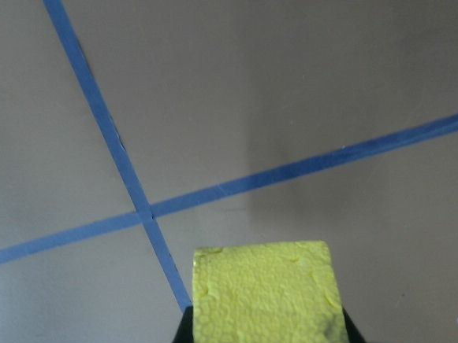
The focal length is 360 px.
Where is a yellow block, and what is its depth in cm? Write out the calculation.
Location: (269, 318)
Edges: (194, 309), (341, 309)
Size in pixels = 341 - 194 = 147 px
Actual size: about 5.2 cm
Distance from the camera = focal length * actual size / size in pixels = 360 * 5.2 / 147 = 12.7 cm
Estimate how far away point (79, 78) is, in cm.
21.6
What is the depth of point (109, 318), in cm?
28.0
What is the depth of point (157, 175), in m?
0.235
